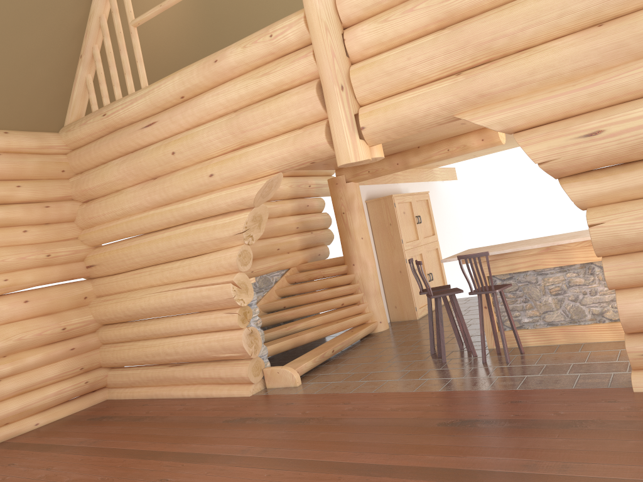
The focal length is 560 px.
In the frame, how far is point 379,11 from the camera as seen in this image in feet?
19.6

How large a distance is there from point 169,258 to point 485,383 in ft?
15.5

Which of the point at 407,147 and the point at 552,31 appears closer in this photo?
the point at 552,31

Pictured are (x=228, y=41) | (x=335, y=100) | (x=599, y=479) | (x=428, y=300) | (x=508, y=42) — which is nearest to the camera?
(x=599, y=479)

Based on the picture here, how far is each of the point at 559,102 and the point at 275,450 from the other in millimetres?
4088

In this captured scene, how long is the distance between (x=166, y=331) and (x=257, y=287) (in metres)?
2.08

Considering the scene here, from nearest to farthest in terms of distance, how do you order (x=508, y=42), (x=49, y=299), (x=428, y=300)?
1. (x=508, y=42)
2. (x=428, y=300)
3. (x=49, y=299)

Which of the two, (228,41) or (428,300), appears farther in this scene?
(228,41)

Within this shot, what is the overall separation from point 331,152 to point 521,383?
3.20 meters

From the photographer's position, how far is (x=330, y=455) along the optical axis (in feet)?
15.6

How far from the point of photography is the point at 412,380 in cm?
653

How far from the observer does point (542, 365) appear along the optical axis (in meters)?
6.09

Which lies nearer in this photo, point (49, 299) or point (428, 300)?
point (428, 300)

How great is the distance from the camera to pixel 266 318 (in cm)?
927

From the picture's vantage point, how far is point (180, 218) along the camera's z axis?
7787mm

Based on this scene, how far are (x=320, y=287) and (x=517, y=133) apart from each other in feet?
18.1

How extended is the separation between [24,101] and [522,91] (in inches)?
280

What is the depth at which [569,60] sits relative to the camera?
4885mm

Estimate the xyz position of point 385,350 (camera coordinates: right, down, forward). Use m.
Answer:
(0.96, 1.66, 8.43)

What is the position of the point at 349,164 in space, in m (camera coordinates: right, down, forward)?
(0.31, -0.85, 6.23)

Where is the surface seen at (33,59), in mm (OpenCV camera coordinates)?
(-4209, -2648, 8140)

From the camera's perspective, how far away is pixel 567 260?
6641 mm

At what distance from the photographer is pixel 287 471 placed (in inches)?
182
